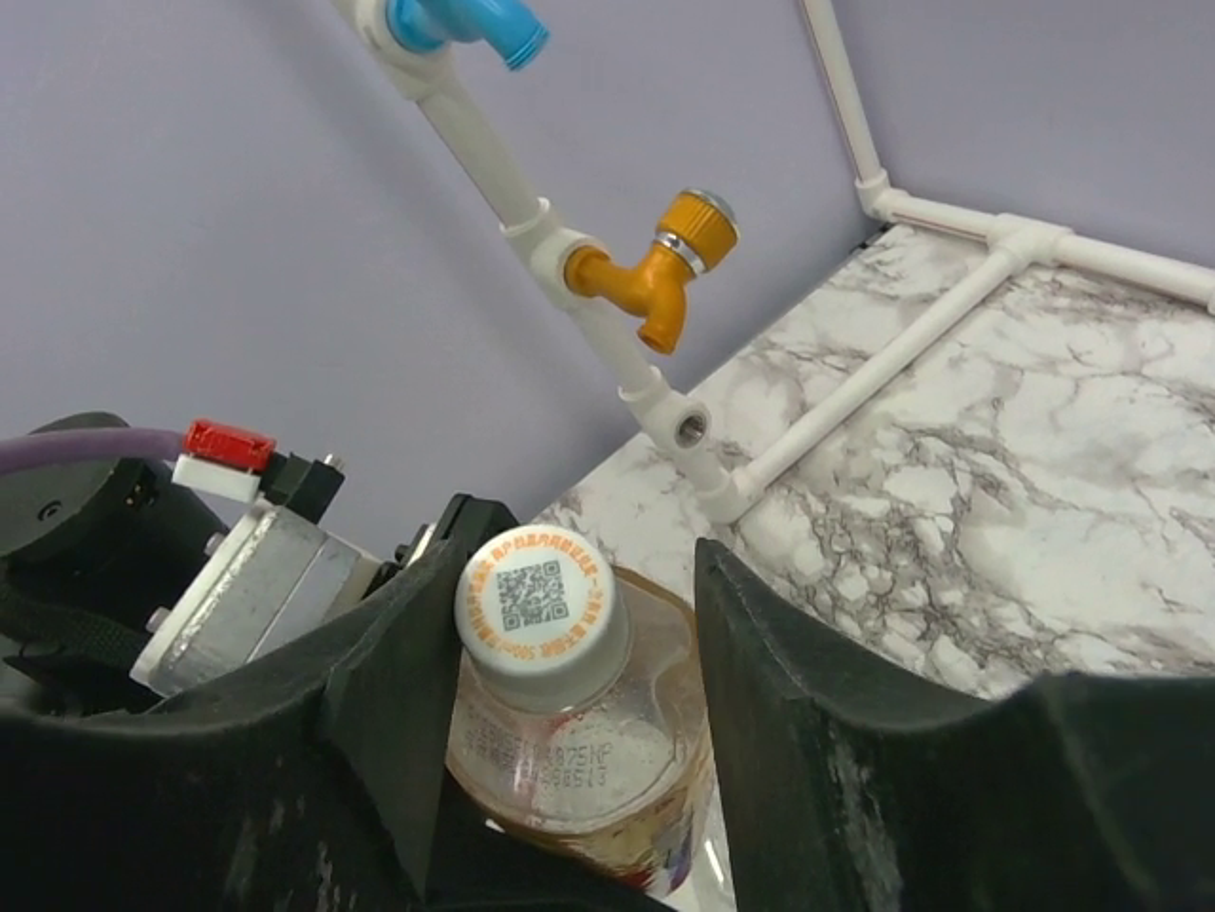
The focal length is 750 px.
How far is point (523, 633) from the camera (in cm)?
12.6
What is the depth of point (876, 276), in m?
0.751
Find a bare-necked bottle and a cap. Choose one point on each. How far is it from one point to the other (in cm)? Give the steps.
Bare-necked bottle: pixel (545, 692), depth: about 12.8 cm
Cap: pixel (542, 618), depth: about 12.7 cm
Gap across the image: about 1.3 cm
Depth gap = 12.8 - 12.7 = 0.1 cm
Straight-line distance = sqrt(gap across the image^2 + depth gap^2) = sqrt(1.3^2 + 0.1^2) = 1.3 cm
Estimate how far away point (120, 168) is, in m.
0.505
